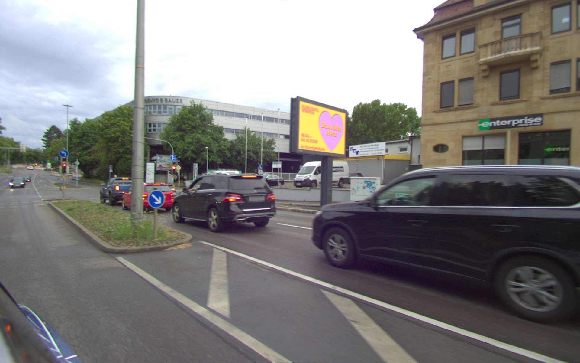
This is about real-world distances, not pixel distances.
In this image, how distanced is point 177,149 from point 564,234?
5508 cm

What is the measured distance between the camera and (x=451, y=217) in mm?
3699

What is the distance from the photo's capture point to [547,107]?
54.5ft

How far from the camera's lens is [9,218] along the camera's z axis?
1326cm

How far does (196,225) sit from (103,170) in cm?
6421

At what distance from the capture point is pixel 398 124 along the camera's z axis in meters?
64.2

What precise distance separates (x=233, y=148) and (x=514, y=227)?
6054 centimetres

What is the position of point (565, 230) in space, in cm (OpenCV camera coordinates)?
(270, 47, 290)

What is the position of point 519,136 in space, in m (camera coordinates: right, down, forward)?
(13.71, -2.48, 17.67)

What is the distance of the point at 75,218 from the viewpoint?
1128cm

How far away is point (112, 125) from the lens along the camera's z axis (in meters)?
57.3

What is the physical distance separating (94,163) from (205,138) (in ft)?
111

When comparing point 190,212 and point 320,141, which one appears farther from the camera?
point 320,141

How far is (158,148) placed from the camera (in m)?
71.9

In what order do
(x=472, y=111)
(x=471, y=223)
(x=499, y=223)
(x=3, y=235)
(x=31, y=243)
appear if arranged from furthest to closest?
(x=472, y=111) → (x=3, y=235) → (x=31, y=243) → (x=471, y=223) → (x=499, y=223)

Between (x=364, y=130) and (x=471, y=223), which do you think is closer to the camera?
(x=471, y=223)

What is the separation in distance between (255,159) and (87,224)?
168 ft

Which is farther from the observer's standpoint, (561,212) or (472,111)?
(472,111)

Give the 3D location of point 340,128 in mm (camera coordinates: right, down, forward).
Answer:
(3390, -3126, 18594)

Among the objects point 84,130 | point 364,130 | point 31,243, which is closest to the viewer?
point 31,243

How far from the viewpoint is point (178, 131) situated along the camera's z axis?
187 ft

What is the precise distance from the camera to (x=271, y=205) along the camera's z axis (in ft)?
30.2

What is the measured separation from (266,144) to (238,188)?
178 feet
